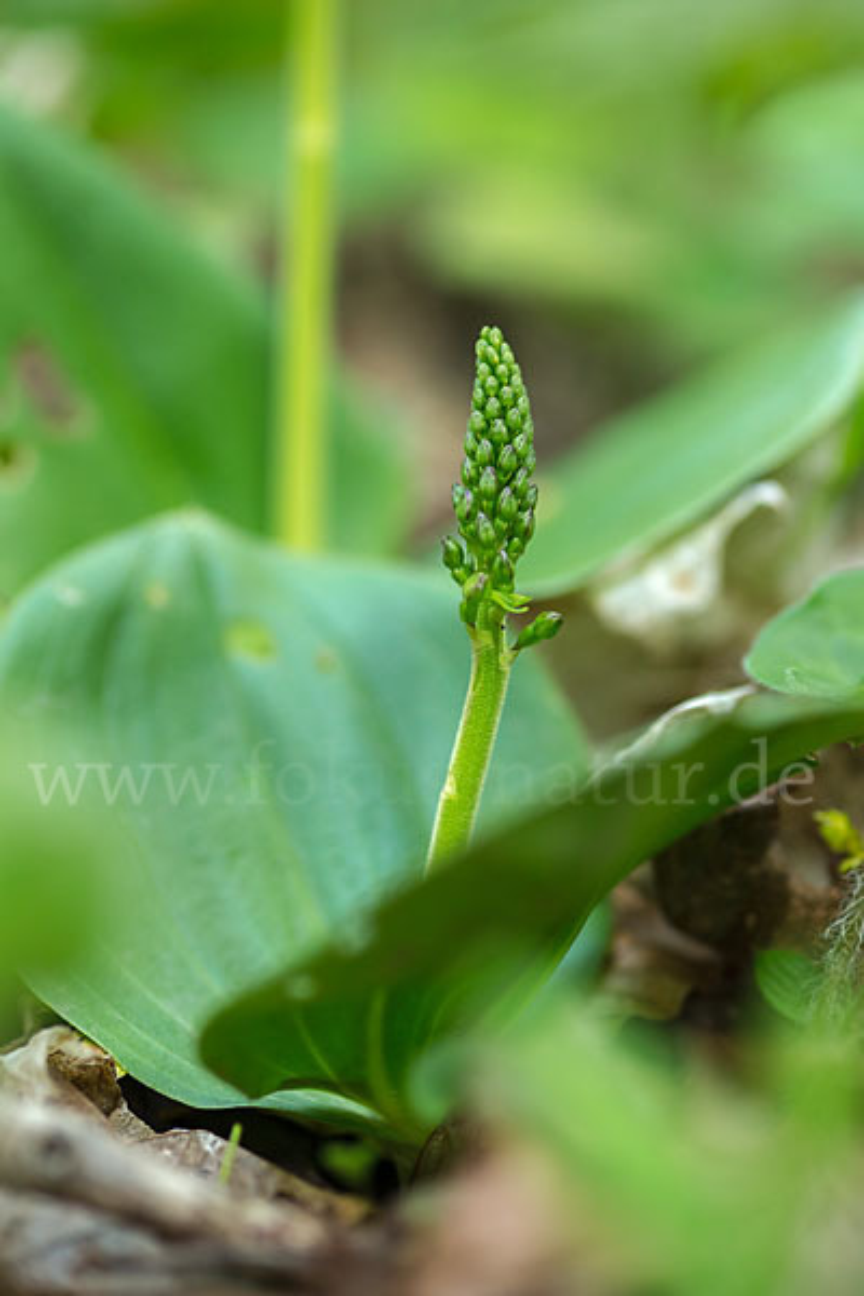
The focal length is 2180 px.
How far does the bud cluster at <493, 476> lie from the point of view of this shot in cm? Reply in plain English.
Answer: Estimated at 31 centimeters.
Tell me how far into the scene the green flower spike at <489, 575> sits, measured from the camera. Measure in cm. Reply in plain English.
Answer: Around 31 centimeters.
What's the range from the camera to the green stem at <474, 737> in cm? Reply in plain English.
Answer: I'd estimate 31 centimeters.
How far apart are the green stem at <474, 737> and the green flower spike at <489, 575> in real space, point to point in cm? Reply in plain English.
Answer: Estimated: 2 centimeters.
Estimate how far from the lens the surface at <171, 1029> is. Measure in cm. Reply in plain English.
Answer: 33 centimeters, roughly.
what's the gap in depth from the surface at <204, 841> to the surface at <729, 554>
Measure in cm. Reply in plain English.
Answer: by 10 centimeters
